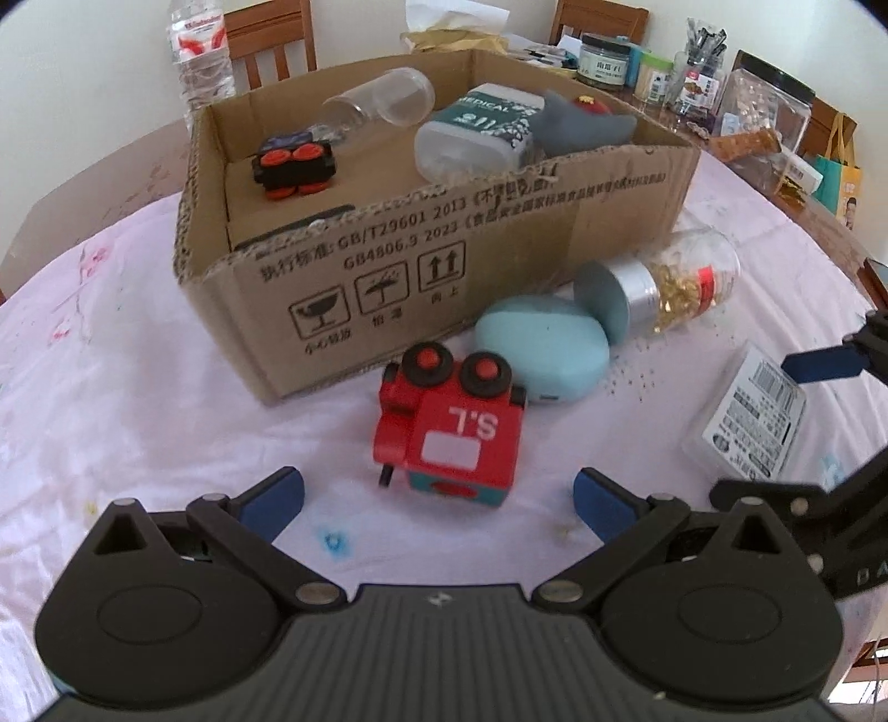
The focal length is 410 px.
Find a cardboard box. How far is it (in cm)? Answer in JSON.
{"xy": [303, 309], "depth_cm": 13.4}
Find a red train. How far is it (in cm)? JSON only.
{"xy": [448, 427], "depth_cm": 13.3}
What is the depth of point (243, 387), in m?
0.170
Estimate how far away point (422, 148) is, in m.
0.215
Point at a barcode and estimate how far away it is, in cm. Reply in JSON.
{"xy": [766, 377], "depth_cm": 16.5}
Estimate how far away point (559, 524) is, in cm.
14.0
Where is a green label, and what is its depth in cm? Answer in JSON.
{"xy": [485, 114], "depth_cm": 20.6}
